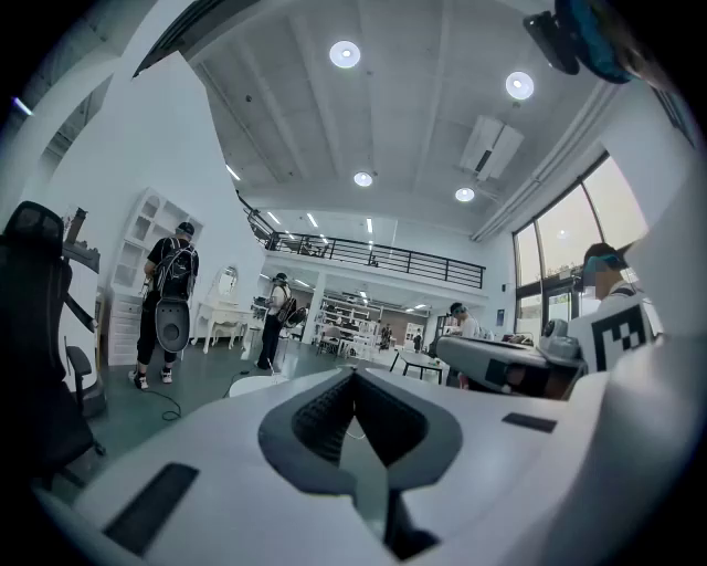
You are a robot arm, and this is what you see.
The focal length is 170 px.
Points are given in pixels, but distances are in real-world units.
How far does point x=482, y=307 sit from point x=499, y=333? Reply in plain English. Roughly 124 centimeters.
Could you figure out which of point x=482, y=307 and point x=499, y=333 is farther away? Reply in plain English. Point x=482, y=307 is the farther one.
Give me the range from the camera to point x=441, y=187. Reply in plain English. About 487 centimeters from the camera.
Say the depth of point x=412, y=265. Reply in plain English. 531 centimeters or so.
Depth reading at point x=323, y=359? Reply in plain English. That's 391 centimeters.
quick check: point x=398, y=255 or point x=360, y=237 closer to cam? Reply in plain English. I'd say point x=398, y=255.
